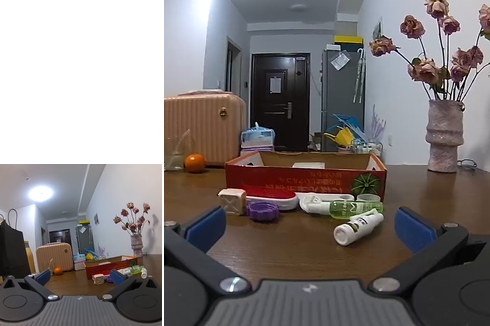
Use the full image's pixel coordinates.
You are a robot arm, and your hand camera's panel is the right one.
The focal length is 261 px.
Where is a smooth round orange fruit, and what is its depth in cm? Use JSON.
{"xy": [195, 162], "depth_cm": 72.1}
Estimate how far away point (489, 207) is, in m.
0.44
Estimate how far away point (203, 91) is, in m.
0.84
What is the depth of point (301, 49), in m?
4.94
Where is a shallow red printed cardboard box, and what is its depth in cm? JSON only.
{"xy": [307, 178], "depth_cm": 50.7}
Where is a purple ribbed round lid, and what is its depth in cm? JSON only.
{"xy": [262, 210], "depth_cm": 40.8}
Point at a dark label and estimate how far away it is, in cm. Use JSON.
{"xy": [356, 227], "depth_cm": 34.1}
